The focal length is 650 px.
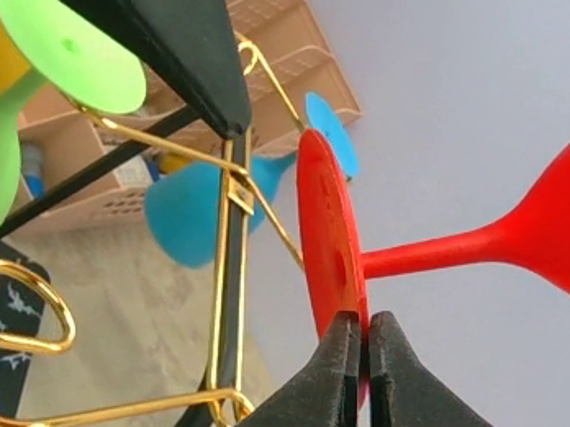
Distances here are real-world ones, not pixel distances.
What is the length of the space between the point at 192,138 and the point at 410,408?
79.6cm

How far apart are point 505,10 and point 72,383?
61.1 cm

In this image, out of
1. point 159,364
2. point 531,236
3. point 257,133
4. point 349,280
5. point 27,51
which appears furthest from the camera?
point 257,133

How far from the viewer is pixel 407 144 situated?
794mm

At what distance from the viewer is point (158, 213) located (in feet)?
1.791

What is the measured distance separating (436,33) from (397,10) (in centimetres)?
5.7

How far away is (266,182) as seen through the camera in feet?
1.748

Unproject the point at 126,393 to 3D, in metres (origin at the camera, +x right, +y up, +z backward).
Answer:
(-0.150, -0.174, -0.631)

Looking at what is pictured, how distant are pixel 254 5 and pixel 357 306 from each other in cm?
70.0

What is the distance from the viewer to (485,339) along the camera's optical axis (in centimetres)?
77.1

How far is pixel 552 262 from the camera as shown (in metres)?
0.170

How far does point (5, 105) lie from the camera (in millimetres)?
316

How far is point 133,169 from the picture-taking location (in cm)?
75.6

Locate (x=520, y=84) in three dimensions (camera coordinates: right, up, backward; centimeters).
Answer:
(27.7, 15.3, -73.9)

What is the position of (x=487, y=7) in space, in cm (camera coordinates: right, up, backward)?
(23.9, 24.4, -74.9)

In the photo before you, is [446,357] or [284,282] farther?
[284,282]

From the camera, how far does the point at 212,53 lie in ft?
0.577

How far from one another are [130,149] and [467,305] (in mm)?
472

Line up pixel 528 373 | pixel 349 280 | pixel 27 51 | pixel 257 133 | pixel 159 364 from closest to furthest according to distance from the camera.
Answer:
pixel 349 280
pixel 27 51
pixel 159 364
pixel 528 373
pixel 257 133

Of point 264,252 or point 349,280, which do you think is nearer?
point 349,280

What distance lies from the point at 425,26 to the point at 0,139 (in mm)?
579

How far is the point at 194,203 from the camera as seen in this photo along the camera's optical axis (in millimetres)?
534
